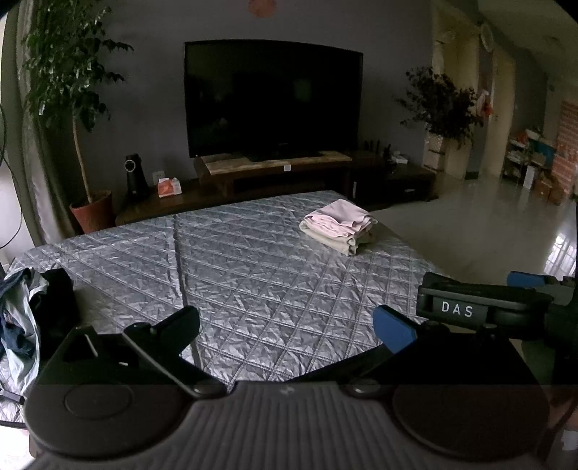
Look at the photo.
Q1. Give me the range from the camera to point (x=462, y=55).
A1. About 2.04 meters from the camera.

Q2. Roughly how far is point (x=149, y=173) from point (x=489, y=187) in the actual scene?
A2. I get 3.70 meters.

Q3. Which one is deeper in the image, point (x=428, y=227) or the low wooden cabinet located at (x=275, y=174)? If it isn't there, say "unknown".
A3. Point (x=428, y=227) is further away.

